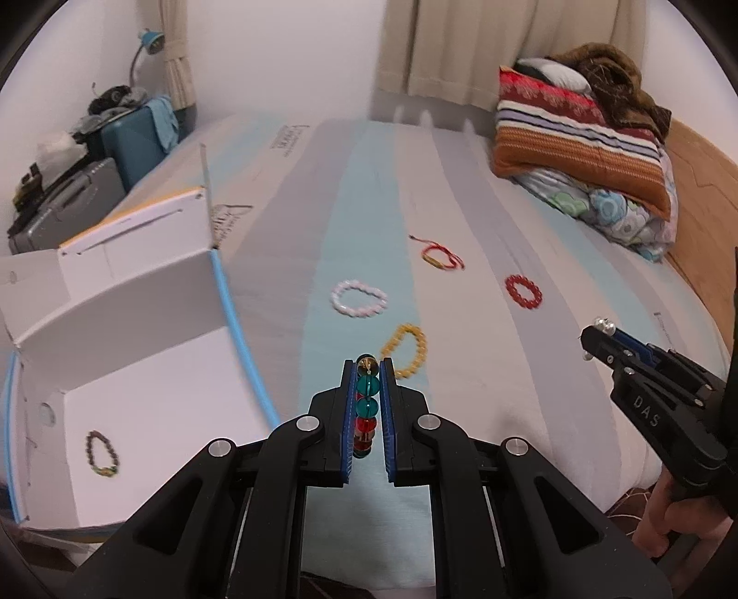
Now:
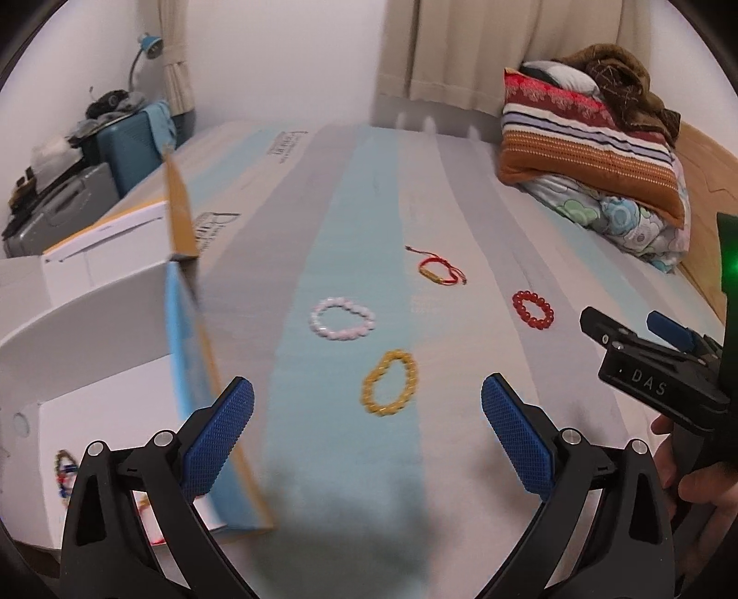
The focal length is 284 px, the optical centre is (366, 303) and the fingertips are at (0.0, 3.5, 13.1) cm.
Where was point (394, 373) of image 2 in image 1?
[406, 343]
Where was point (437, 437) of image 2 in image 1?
[445, 399]
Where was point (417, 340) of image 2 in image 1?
[423, 317]
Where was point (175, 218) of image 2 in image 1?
[210, 210]
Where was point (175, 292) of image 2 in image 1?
[224, 276]
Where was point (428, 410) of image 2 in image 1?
[436, 375]
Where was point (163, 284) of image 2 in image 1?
[211, 270]
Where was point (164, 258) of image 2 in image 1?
[205, 247]
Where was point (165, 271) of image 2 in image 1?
[210, 258]
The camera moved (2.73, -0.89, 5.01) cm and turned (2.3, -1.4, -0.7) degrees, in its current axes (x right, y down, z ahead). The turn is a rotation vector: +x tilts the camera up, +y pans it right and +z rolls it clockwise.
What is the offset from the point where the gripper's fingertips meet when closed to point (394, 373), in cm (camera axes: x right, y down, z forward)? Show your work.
Same point in image 1: (406, 343)
Lens distortion: small
Without the rotation = (406, 343) rotated by (-2.3, 1.4, 0.7) degrees = (413, 355)
Shift in x = 413 - 394 = 19 px
Pixels from centre = 413 - 366 = 47 px
Depth = (focal length * move right - pixels from centre * move ahead) / shift = (284 * 2.73 - 47 * 5.01) / 19 = (775.32 - 235.47) / 19 = 539.85 / 19 = 28.4 cm
Right of the camera ≈ 2.8 cm
Down from the camera ≈ 7.2 cm
From the fingertips = (right, down, depth) - fingertips = (2.8, 7.2, 28.4) - (0.0, 3.5, 13.1) = (2.8, 3.7, 15.3) cm
Between the fingers? no
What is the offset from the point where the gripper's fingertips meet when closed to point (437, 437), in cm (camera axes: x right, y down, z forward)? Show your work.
Same point in image 1: (445, 399)
Lens distortion: too large to triangulate
Estimated depth ≈ 24.3 cm
Right of the camera ≈ 6.7 cm
Down from the camera ≈ 12.8 cm
From the fingertips = (right, down, depth) - fingertips = (6.7, 12.8, 24.3) - (0.0, 3.5, 13.1) = (6.7, 9.3, 11.2) cm
Between the fingers? no
